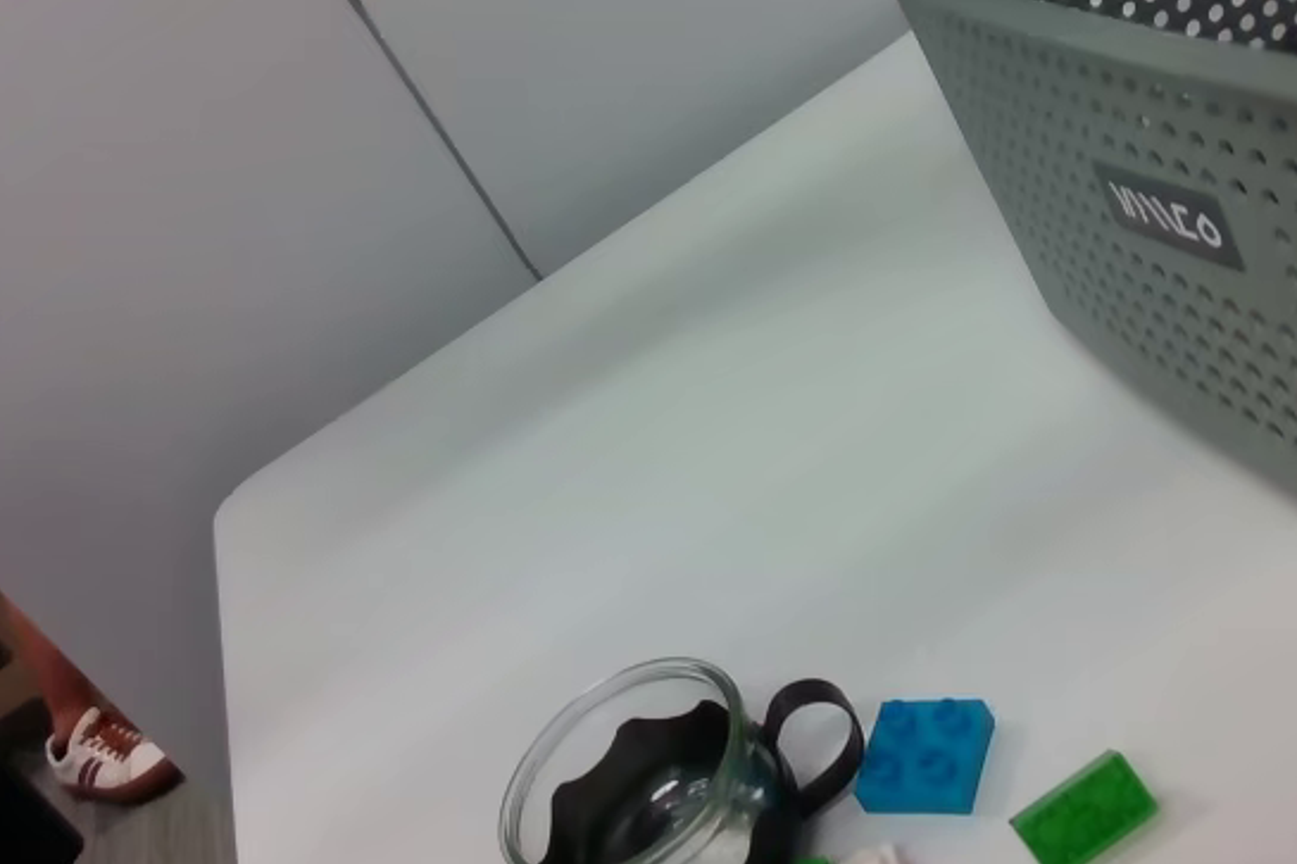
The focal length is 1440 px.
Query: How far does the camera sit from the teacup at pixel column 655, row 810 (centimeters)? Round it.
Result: 41 cm
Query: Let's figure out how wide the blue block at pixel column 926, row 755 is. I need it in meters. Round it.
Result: 0.03 m
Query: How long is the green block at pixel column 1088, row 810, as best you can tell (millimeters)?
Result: 32 mm
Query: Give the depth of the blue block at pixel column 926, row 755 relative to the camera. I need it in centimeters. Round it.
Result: 39 cm
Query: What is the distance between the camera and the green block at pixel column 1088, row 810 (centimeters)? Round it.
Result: 35 cm
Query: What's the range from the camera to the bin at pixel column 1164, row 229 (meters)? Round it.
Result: 0.36 m
